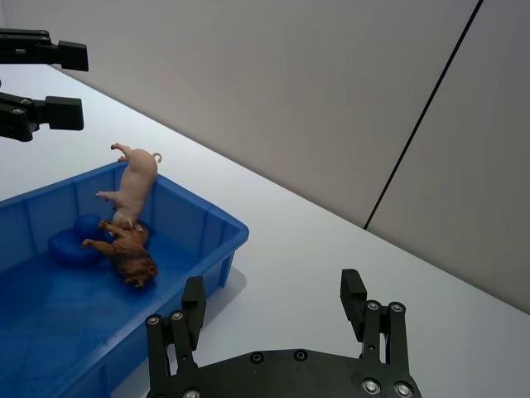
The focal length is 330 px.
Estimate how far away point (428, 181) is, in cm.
44.0
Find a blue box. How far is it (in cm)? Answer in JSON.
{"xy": [209, 217], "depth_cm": 34.0}
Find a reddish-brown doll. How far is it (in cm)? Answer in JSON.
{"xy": [129, 256], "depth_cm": 31.3}
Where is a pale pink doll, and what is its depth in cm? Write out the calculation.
Pixel: (134, 183)
Edge pixels: (114, 223), (137, 148)
Size in pixels = sqrt((137 - 114)^2 + (223 - 148)^2) = 78 px
Actual size: about 8.1 cm
Depth = focal length * actual size / size in pixels = 330 * 8.1 / 78 = 34.3 cm
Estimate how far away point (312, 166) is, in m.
0.523
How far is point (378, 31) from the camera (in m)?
0.406
